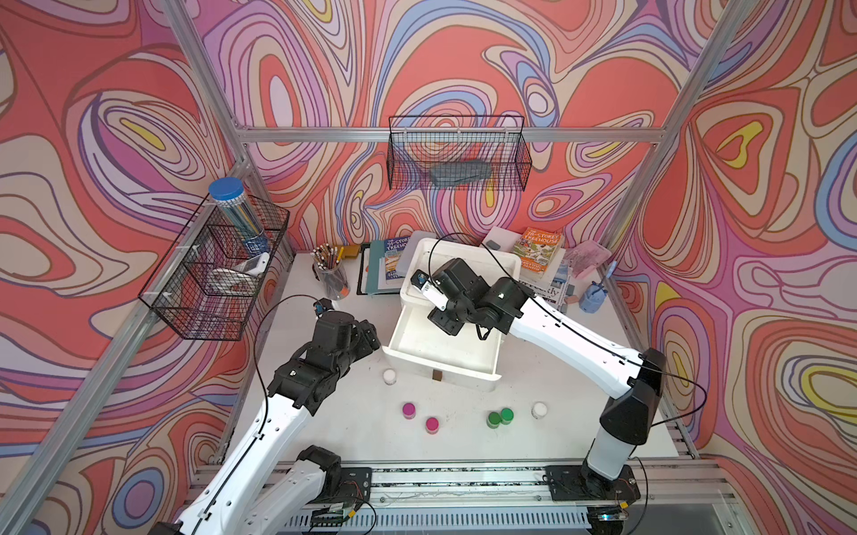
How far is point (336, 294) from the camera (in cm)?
107.9
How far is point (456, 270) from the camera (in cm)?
56.1
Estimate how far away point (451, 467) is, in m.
0.784
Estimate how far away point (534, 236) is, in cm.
110.4
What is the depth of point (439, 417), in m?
0.847
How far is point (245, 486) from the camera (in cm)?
41.2
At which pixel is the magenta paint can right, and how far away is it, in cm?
(432, 425), 80.9 cm
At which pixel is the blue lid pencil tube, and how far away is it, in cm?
(228, 192), 70.2 cm
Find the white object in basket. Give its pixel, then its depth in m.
(252, 266), 0.738 m
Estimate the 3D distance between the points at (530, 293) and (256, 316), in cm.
88.9
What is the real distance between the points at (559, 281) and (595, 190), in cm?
32.7
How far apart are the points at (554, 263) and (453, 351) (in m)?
0.485
